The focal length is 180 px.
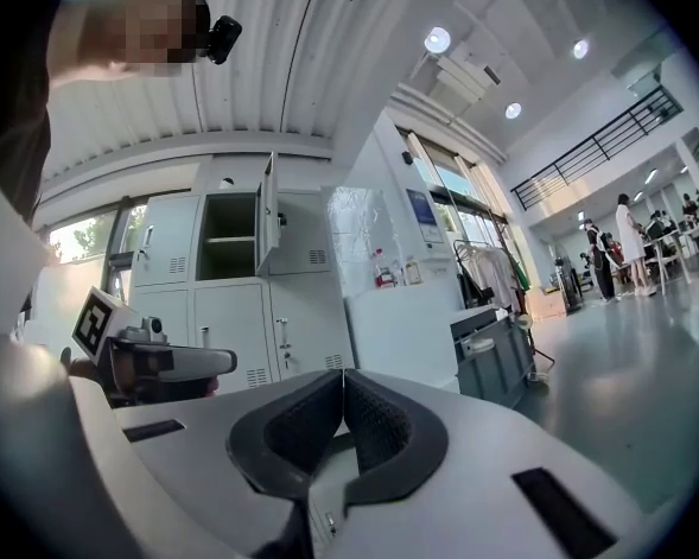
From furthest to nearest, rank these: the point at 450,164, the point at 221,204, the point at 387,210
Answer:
the point at 450,164 → the point at 387,210 → the point at 221,204

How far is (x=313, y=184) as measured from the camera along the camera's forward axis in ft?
4.803

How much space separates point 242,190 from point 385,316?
0.897 m

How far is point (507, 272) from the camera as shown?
1908mm

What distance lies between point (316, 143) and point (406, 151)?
1460 mm

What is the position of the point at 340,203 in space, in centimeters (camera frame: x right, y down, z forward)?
(-5.7, -45.5, 102.5)

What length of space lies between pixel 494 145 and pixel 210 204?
664.2 cm

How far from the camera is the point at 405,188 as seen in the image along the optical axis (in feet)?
6.336

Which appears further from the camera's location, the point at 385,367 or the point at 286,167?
the point at 286,167

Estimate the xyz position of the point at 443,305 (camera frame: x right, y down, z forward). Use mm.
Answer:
(510, 142, 908)

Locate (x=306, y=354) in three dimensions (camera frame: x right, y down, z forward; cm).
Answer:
(-16.3, 28.7, 64.8)

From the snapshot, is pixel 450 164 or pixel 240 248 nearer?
pixel 240 248

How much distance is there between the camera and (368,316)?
747mm

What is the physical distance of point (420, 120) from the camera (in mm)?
3158

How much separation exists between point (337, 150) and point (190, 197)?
4.387ft

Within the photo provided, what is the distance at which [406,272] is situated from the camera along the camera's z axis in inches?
37.44

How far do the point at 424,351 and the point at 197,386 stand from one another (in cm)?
86.4

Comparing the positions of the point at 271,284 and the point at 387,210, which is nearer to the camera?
the point at 271,284

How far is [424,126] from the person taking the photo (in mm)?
3303

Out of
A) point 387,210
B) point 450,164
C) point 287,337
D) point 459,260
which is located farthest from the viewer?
point 450,164

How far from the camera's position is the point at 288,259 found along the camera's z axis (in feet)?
2.411

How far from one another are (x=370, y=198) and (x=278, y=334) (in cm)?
98.1

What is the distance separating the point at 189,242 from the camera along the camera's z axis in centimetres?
59.3
